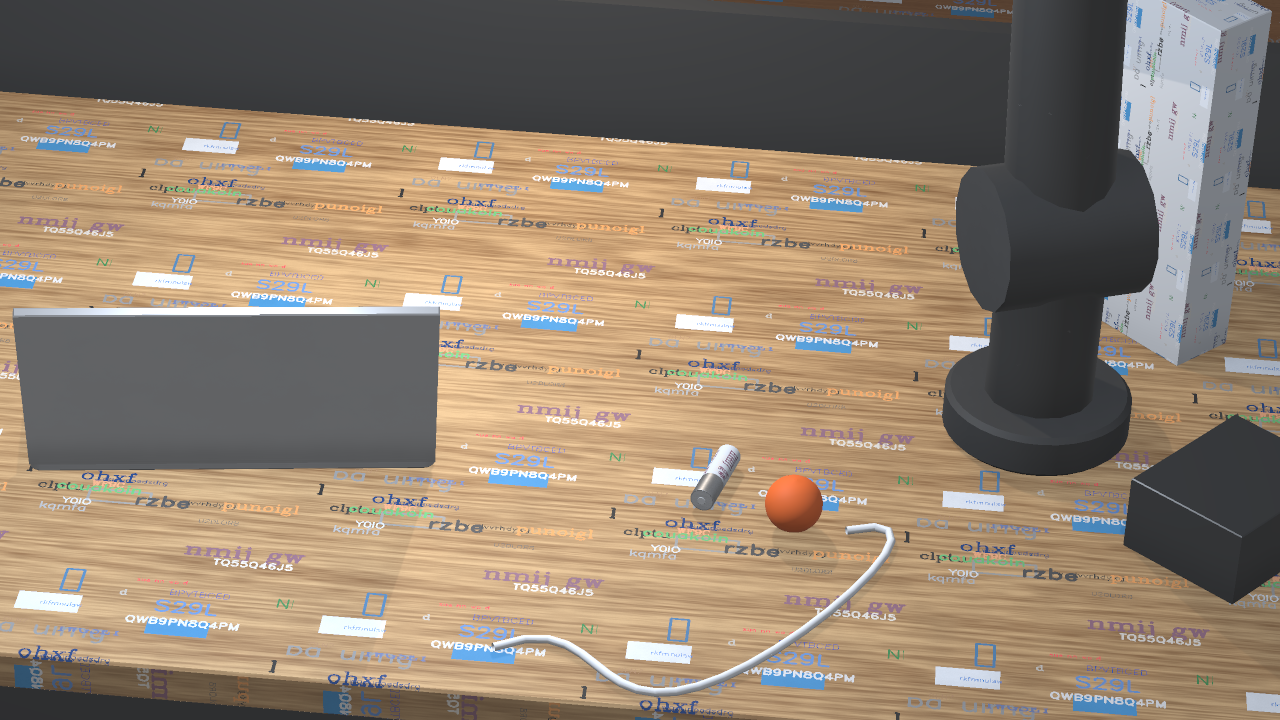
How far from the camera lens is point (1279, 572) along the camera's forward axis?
295.2 centimetres

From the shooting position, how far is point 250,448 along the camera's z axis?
2.994 meters

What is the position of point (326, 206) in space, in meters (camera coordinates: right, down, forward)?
(-0.260, -0.127, 3.340)

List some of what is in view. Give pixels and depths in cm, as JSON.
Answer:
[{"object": "ball", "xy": [793, 503], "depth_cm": 294.6}, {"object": "battery", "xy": [715, 477], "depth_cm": 299.9}]

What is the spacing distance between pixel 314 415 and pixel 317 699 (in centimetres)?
24.8

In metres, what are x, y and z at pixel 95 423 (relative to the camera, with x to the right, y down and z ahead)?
(-0.400, 0.047, 2.958)

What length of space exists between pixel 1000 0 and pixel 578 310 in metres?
2.581

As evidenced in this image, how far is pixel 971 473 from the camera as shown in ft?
9.996

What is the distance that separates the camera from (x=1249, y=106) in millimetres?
3088

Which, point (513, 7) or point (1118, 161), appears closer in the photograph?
point (1118, 161)

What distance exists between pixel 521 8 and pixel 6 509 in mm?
716

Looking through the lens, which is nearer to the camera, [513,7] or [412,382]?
[412,382]

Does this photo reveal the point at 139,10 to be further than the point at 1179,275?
Yes

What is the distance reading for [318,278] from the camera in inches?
127.75

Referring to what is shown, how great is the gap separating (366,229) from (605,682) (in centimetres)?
63.2

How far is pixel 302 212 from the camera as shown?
10.926ft

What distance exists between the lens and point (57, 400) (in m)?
2.932

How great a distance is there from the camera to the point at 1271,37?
18.479 feet
